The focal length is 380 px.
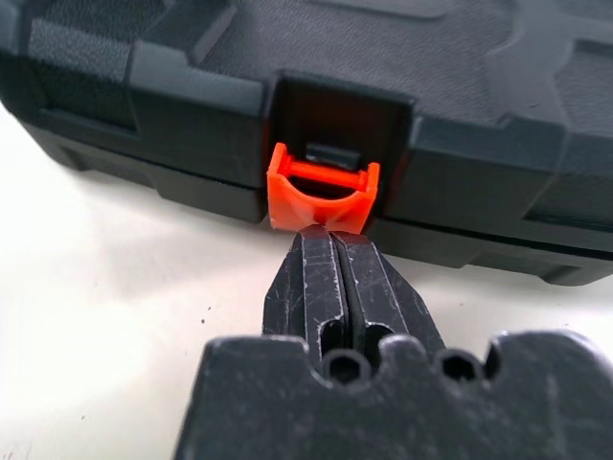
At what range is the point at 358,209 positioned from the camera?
0.087m

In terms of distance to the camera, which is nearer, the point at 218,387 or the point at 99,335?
the point at 218,387

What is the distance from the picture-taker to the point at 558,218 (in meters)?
0.091

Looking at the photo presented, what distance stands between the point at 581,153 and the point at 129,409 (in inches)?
5.00

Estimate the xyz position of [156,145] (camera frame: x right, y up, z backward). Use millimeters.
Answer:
(-38, 21, -99)

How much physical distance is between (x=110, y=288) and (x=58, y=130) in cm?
4.9

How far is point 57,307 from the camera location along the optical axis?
0.382 ft

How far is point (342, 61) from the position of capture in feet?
0.290

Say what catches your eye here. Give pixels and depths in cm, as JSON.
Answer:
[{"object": "small orange latch", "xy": [321, 191], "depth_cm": 9.1}]

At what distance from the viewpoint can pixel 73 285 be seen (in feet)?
0.394

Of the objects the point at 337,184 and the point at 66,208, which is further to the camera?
the point at 66,208

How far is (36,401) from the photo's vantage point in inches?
4.03

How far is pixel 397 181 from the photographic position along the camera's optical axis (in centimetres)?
9.0

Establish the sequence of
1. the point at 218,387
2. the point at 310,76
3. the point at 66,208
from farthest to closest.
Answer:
the point at 66,208 > the point at 310,76 > the point at 218,387

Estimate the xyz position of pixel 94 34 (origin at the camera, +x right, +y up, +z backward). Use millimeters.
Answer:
(-48, 43, -86)

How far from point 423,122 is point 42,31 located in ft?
0.289

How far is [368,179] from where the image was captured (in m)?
0.087

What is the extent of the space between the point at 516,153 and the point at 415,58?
3.3 cm
